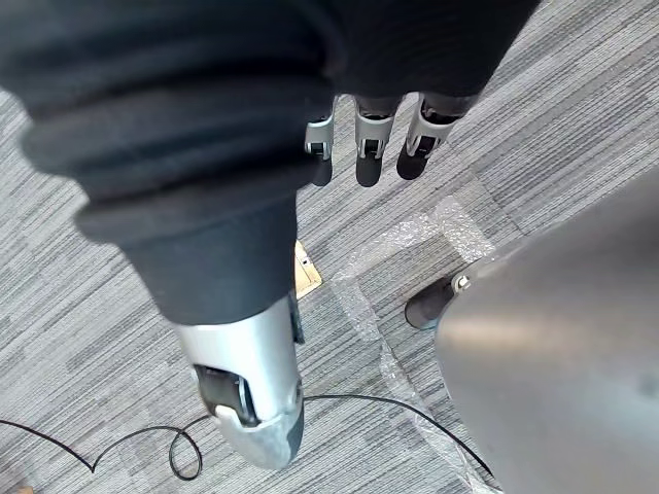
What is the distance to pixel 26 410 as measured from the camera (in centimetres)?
76.2

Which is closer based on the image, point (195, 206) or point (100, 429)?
point (195, 206)

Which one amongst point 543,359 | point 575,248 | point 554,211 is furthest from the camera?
point 554,211

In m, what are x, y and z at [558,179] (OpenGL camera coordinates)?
(0.407, 0.136, -0.531)

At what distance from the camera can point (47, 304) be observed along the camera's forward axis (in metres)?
0.796

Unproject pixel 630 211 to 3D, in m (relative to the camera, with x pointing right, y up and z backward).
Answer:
(0.078, 0.012, -0.077)

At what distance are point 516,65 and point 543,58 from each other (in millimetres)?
46

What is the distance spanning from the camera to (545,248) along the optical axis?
3.71 inches

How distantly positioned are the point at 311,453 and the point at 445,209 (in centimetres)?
51.9

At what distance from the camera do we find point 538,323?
0.389 feet

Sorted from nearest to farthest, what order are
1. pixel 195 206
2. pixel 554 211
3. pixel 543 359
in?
pixel 195 206
pixel 543 359
pixel 554 211

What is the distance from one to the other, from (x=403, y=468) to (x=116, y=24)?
66.5cm

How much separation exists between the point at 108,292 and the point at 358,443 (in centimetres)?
65.9

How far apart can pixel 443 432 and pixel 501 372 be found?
1.624 ft

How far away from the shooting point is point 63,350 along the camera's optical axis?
29.85 inches

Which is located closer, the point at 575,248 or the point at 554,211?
the point at 575,248

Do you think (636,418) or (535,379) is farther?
(535,379)

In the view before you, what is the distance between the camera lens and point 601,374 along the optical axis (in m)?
0.105

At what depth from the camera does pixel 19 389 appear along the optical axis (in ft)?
2.558

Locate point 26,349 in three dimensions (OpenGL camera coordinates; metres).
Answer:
(-0.764, -0.235, -0.794)

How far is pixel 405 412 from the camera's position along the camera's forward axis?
55.2cm

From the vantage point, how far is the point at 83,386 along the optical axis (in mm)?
725

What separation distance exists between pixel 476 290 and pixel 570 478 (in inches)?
3.13
